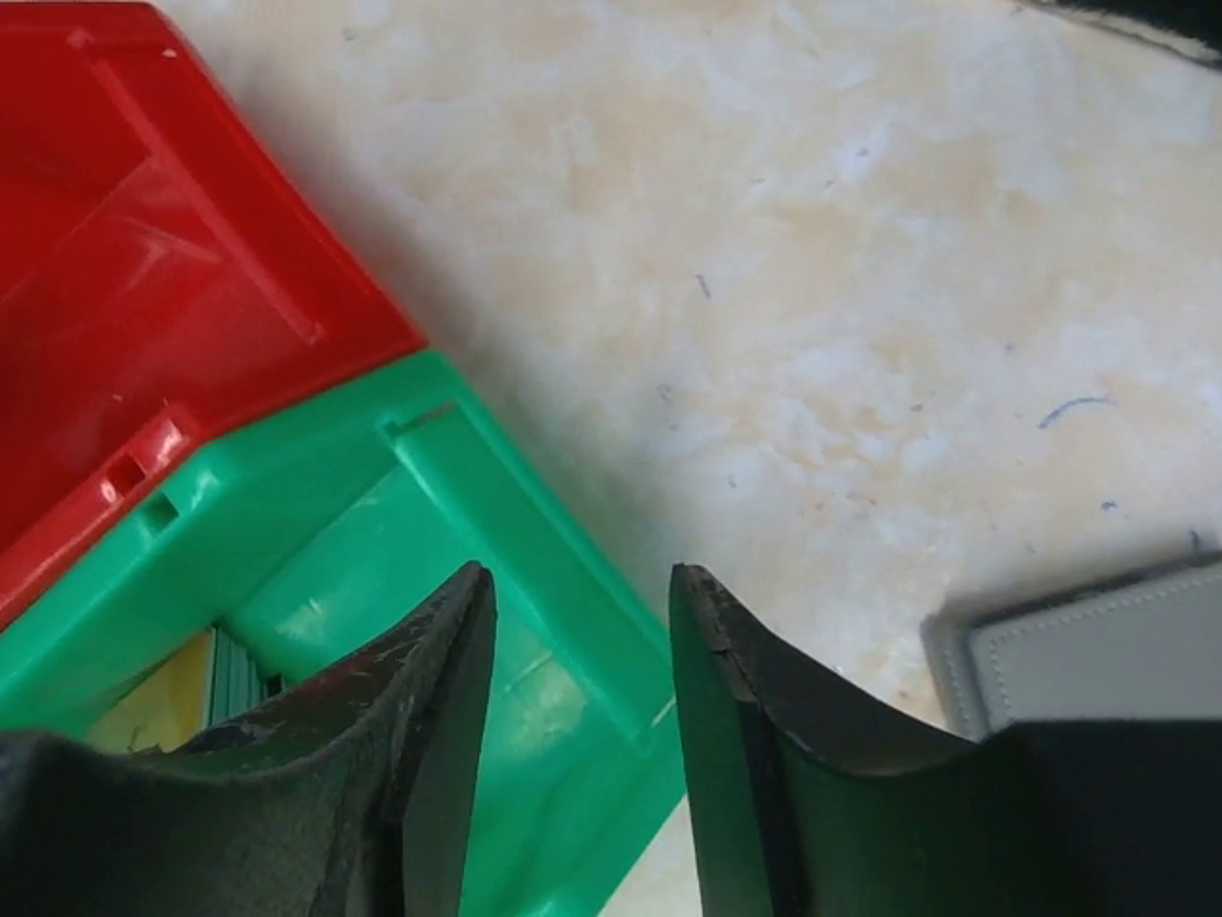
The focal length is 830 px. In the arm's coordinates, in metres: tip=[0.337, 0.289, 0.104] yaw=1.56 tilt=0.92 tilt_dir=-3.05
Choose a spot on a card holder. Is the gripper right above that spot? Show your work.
Card holder: at (1133, 640)
Spot straight below the gripper: (617, 556)
Error right in the picture ≈ 0.127 m
Error up in the picture ≈ -0.020 m
Picture right, in the arm's axes = (cos(yaw), sin(yaw)) = (cos(1.56), sin(1.56)) = (0.011, 1.000)
Picture up, in the arm's axes = (-sin(yaw), cos(yaw)) = (-1.000, 0.011)
Move = error right × picture right + error up × picture up = 0.127 × (0.011, 1.000) + (-0.020) × (-1.000, 0.011) = (0.021, 0.127) m
New position = tip + move = (0.337, 0.289) + (0.021, 0.127) = (0.358, 0.416) m
Length of the move = √(0.021² + 0.127²) = 0.129 m
Lined up (within 0.02 m)? 0.129 ≥ 0.02, so no
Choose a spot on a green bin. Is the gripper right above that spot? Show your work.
Green bin: at (312, 476)
Spot straight below the gripper: (617, 556)
Error right in the picture ≈ -0.067 m
Error up in the picture ≈ 0.019 m
Picture right, in the arm's axes = (cos(yaw), sin(yaw)) = (cos(1.56), sin(1.56)) = (0.011, 1.000)
Picture up, in the arm's axes = (-sin(yaw), cos(yaw)) = (-1.000, 0.011)
Move = error right × picture right + error up × picture up = -0.067 × (0.011, 1.000) + 0.019 × (-1.000, 0.011) = (-0.020, -0.067) m
New position = tip + move = (0.337, 0.289) + (-0.020, -0.067) = (0.317, 0.222) m
Length of the move = √((-0.020)² + (-0.067)²) = 0.070 m
Lined up (within 0.02 m)? 0.070 ≥ 0.02, so no
